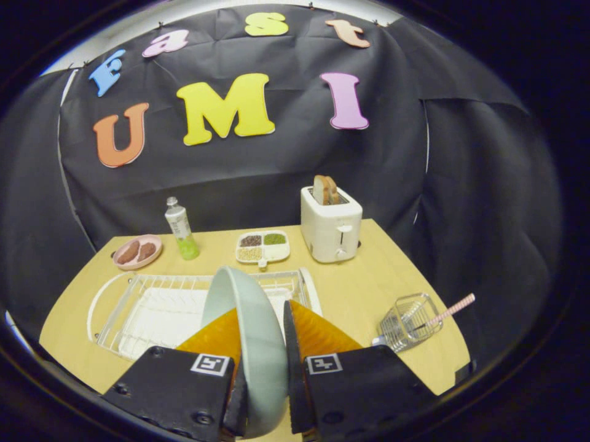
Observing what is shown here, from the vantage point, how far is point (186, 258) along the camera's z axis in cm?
54.1

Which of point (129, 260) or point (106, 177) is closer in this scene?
point (129, 260)

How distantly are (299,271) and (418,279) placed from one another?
1.096ft

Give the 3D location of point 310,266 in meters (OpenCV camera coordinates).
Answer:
(0.042, 0.139, 0.521)

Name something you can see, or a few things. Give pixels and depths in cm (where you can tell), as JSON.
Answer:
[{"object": "white wire dish rack", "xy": [148, 307]}, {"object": "pale grey-green round plate", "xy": [247, 343]}, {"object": "table", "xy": [364, 288], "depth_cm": 42.6}, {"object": "pink-striped spoon handle", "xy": [450, 310]}, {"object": "clear wire basket", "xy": [410, 319]}]

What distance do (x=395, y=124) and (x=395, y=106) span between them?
0.106m

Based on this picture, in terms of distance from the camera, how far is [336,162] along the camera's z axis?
757 mm

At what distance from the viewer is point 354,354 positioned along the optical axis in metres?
0.065

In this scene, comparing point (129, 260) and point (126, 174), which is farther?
point (126, 174)

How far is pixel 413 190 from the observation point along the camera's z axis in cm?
85.1

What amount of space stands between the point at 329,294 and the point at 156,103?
933mm

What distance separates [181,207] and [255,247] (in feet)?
0.865

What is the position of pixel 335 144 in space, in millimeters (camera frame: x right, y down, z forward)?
(166, -345, 720)

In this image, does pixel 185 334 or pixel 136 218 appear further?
pixel 136 218

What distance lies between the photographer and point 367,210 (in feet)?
2.887

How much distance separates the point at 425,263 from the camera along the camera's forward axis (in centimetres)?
83.3

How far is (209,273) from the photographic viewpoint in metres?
0.489

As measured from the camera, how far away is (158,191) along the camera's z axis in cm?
65.3
